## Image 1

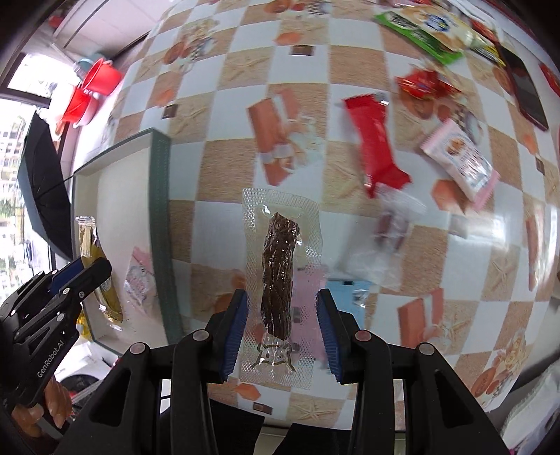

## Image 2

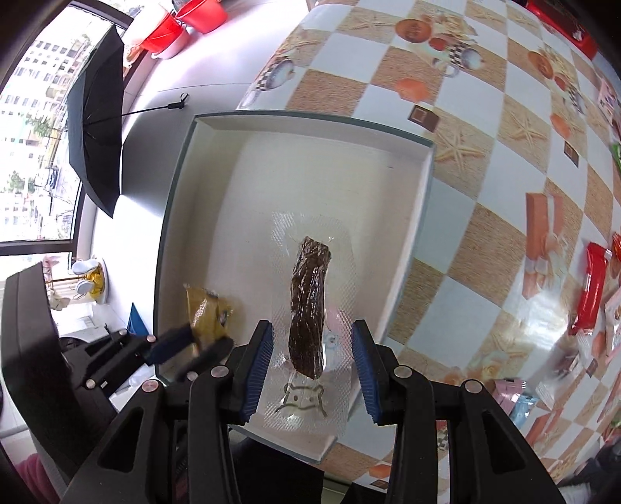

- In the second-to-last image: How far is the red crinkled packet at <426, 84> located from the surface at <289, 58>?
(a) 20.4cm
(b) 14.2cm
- (b) 14.2cm
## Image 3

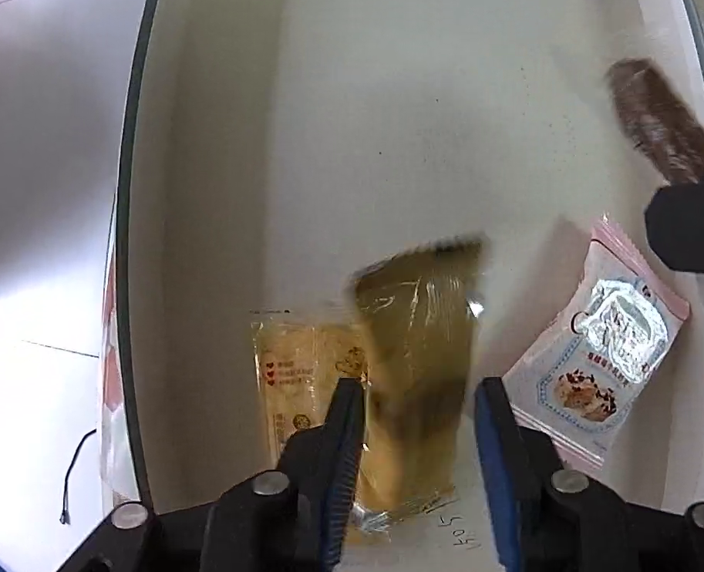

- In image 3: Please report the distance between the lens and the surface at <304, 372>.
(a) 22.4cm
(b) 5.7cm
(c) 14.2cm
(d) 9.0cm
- (c) 14.2cm
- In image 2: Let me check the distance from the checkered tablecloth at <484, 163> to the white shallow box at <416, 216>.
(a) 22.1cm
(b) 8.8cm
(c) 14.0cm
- (b) 8.8cm
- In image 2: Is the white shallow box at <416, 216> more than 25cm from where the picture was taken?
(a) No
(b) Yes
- (a) No
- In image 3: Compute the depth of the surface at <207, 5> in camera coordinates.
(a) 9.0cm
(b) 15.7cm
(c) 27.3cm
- (b) 15.7cm
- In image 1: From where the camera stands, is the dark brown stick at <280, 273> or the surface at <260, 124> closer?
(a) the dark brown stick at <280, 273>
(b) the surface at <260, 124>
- (a) the dark brown stick at <280, 273>
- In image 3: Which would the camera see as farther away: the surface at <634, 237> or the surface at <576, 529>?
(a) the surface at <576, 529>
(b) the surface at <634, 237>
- (b) the surface at <634, 237>
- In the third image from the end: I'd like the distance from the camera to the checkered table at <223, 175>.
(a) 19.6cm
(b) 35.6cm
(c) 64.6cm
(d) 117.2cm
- (a) 19.6cm
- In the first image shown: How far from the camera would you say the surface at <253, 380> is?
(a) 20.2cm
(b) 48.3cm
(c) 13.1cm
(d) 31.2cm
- (a) 20.2cm
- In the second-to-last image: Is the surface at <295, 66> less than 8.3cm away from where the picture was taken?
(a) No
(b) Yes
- (a) No
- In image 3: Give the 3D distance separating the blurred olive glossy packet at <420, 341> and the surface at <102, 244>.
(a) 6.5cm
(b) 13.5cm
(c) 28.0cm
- (b) 13.5cm
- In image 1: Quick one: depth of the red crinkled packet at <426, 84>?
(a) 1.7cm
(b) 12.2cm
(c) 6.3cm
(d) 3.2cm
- (b) 12.2cm
